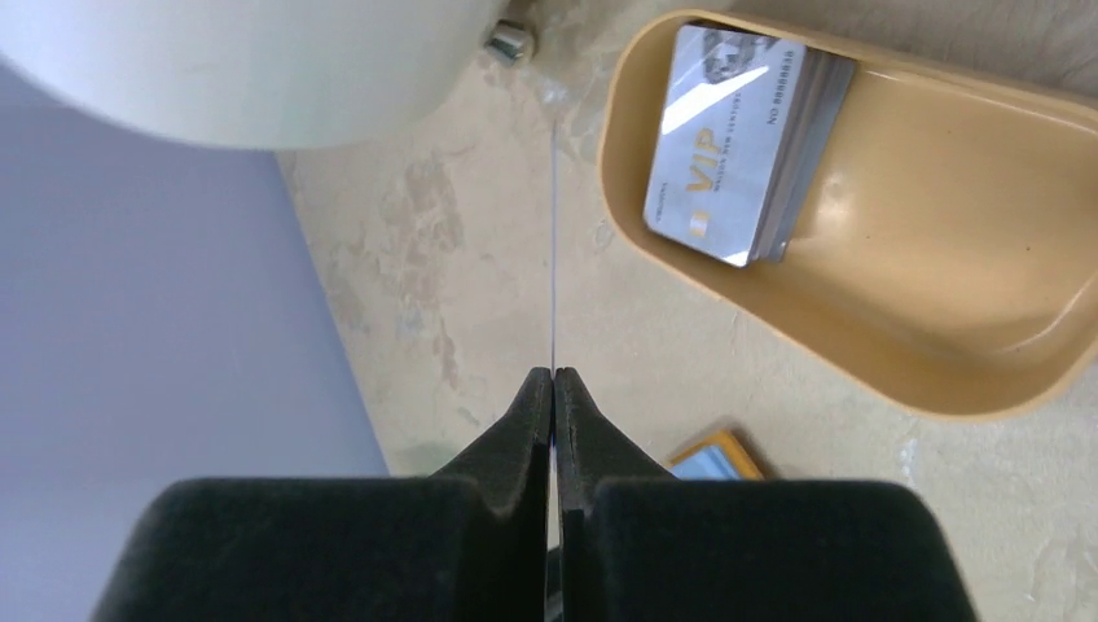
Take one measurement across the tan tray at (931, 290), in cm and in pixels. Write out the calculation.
Real size ≈ 10.3 cm
Edges: (819, 355), (895, 54)
Size in pixels = sqrt((895 - 819)^2 + (355 - 54)^2) = 310 px
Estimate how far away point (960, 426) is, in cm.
22.0
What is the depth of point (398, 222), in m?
0.53
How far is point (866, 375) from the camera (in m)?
0.20
